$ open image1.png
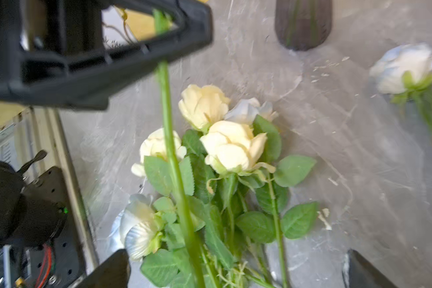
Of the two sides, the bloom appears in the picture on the right.
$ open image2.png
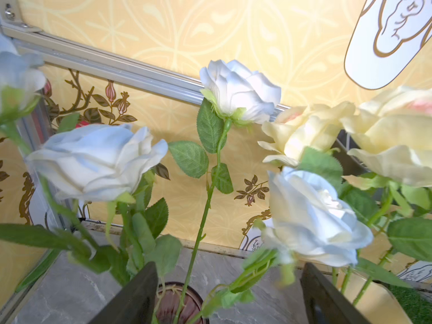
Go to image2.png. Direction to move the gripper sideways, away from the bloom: right.
